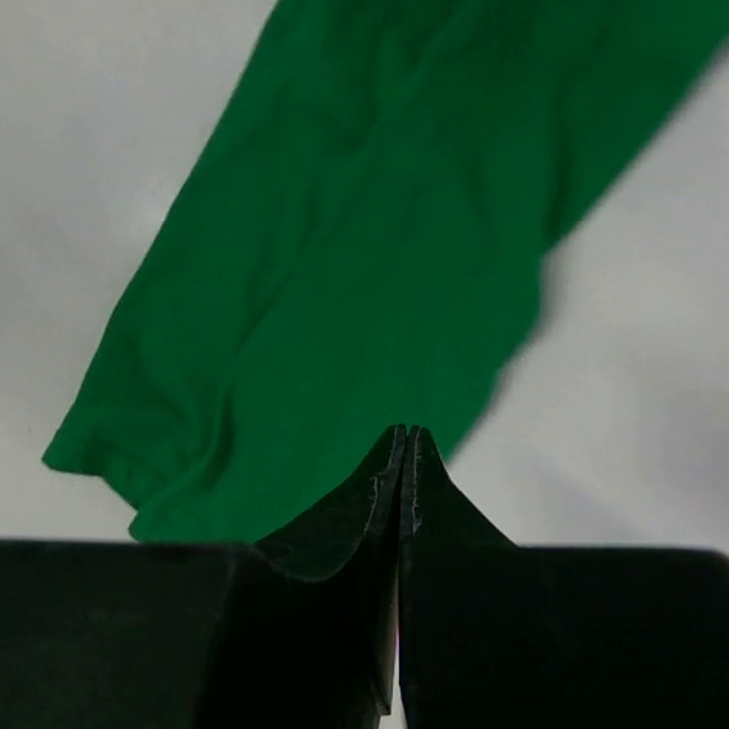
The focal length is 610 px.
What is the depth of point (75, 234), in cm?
33.7
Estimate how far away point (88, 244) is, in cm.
33.6
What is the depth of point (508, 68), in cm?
27.1
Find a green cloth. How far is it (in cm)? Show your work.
Position in the image: (333, 287)
Edges: (223, 117), (529, 325)
Size in pixels = √((529 - 223)² + (325 - 117)²) = 370 px
True size ≈ 18.2 cm
Depth = focal length × true size / size in pixels = 610 × 18.2 / 370 = 30.0 cm
